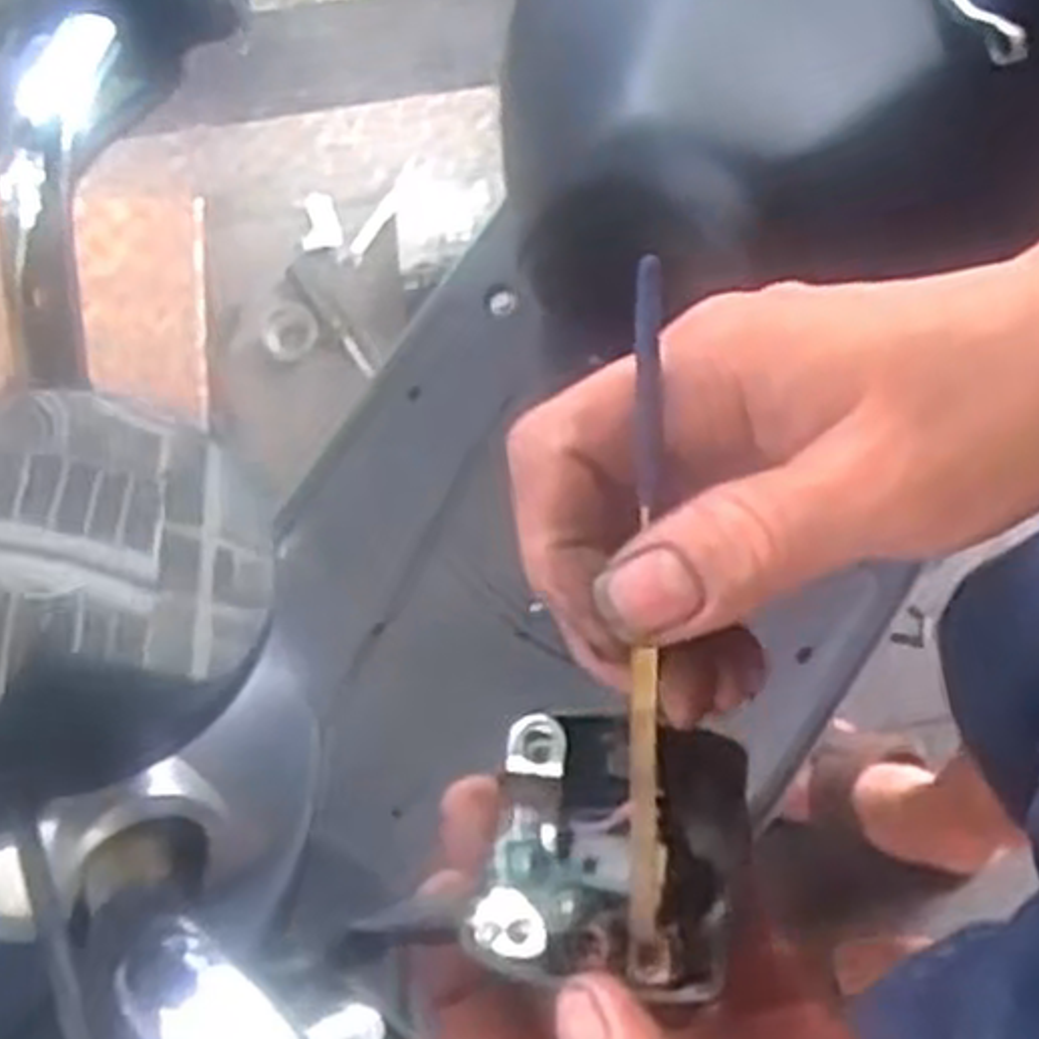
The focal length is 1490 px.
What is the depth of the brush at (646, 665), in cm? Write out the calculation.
Edge pixels: (646, 257), (646, 986)
Real span across the line of sight ≈ 14.7 cm
Apparent span = 986 - 257 = 729 px
Depth = focal length * real span / apparent span = 1490 * 14.7 / 729 = 30.0 cm
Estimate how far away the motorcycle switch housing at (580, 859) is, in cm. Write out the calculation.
Edge pixels: (611, 716), (550, 987)
Real span across the line of sight ≈ 5.9 cm
Apparent span = sqrt((611 - 550)^2 + (987 - 716)^2) = 278 px
Depth = focal length * real span / apparent span = 1490 * 5.9 / 278 = 31.6 cm
